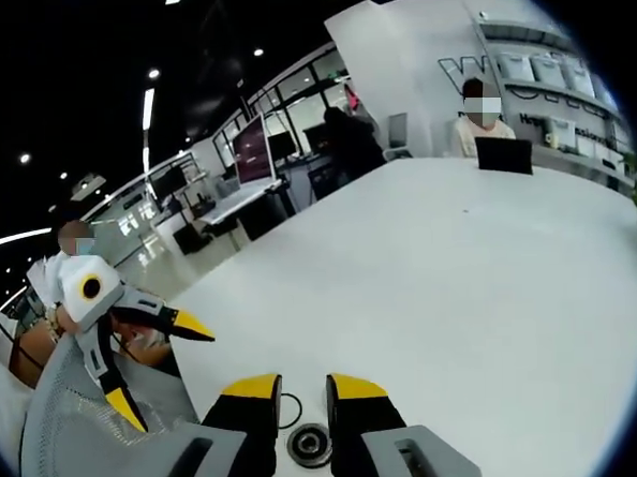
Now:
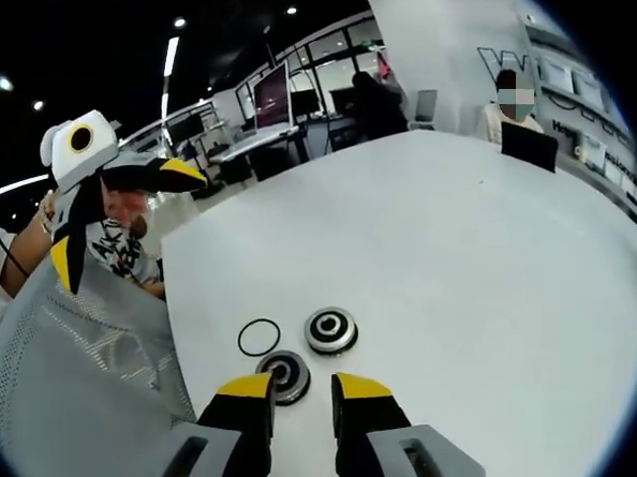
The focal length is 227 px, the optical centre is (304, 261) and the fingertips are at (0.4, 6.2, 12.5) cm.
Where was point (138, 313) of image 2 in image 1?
[156, 394]
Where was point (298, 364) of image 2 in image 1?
[325, 435]
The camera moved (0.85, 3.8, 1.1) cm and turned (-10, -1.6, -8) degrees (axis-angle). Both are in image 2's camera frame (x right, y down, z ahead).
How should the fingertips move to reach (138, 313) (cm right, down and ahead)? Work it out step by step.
Same point in image 1: (156, 394)
Lens distortion: too large to triangulate
Estimated depth ≈ 23.5 cm
Right of the camera ≈ -21.8 cm
Down from the camera ≈ 6.9 cm
Offset = (right, down, depth) − fingertips = (-21.8, 6.9, 23.5) − (0.4, 6.2, 12.5) = (-22.2, 0.7, 11.0) cm
Between the fingers? no
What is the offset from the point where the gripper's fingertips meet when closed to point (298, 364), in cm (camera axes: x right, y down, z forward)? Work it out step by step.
Same point in image 1: (325, 435)
Lens distortion: too large to triangulate
Estimated depth ≈ 15.6 cm
Right of the camera ≈ -0.4 cm
Down from the camera ≈ 7.7 cm
Offset = (right, down, depth) − fingertips = (-0.4, 7.7, 15.6) − (0.4, 6.2, 12.5) = (-0.8, 1.5, 3.1) cm
Between the fingers? no
